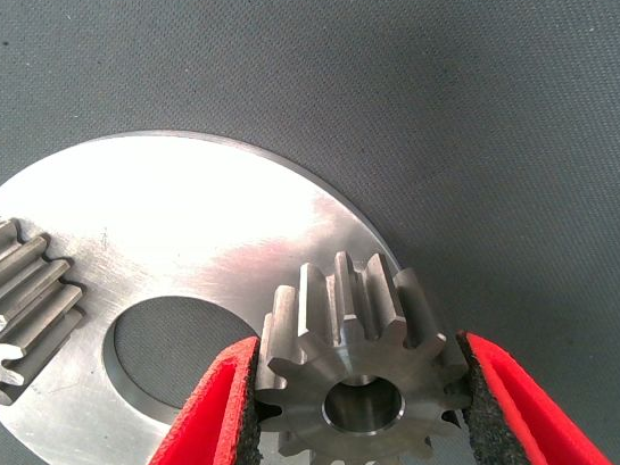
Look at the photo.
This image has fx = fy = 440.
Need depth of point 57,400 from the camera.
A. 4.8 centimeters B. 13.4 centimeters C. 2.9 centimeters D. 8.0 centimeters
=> B. 13.4 centimeters
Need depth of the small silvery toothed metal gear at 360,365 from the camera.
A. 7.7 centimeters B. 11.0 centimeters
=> A. 7.7 centimeters
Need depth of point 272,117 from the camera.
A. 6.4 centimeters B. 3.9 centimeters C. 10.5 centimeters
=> C. 10.5 centimeters
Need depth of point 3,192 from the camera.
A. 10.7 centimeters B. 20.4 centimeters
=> A. 10.7 centimeters
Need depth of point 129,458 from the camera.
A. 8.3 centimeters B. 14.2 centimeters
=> B. 14.2 centimeters
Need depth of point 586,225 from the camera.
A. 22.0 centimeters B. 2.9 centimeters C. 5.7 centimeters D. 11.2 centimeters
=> D. 11.2 centimeters
